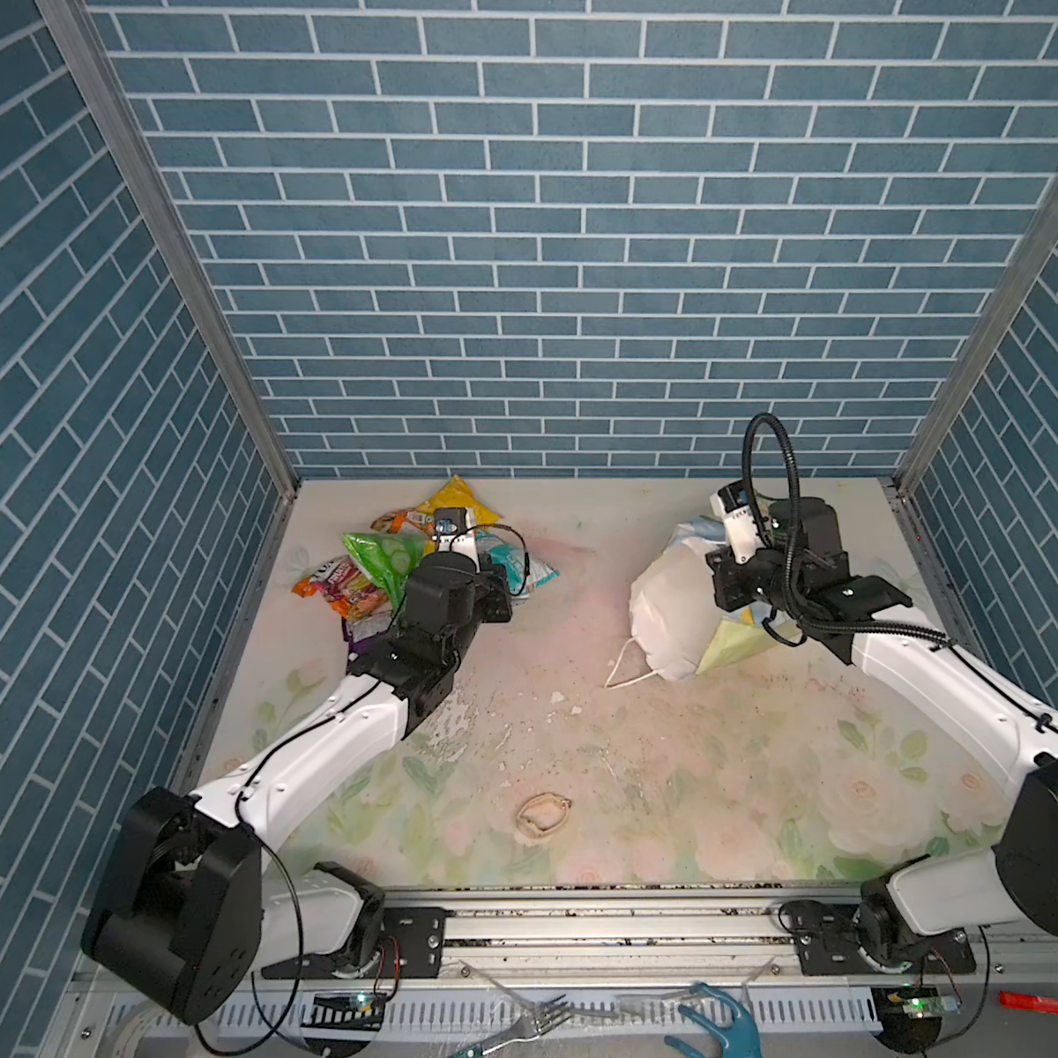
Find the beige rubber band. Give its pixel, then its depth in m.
(522, 823), 0.826 m
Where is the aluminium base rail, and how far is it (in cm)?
(502, 935), 76.8 cm
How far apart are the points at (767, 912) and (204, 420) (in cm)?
105.7
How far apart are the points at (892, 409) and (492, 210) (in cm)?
76.1
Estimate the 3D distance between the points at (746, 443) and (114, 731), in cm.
82.7
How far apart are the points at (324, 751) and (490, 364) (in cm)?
74.6
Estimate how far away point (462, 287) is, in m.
0.99
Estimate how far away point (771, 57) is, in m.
0.76
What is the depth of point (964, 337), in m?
1.05
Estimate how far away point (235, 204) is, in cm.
89.5
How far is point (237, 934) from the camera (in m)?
0.43
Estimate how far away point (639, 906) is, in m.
0.79
